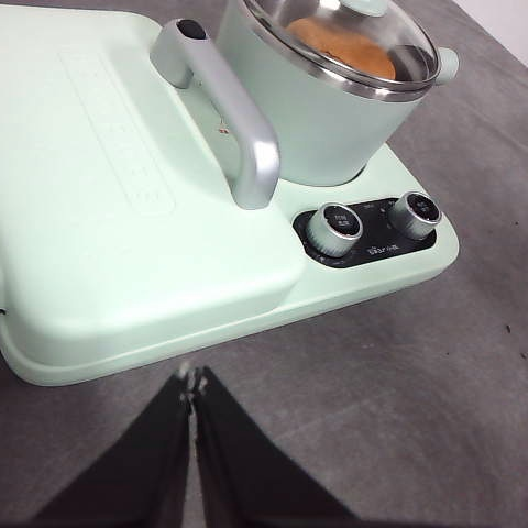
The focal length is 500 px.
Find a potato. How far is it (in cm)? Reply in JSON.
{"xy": [342, 46], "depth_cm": 35.4}
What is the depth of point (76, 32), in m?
0.347
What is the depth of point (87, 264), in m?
0.238
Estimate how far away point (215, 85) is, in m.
0.293
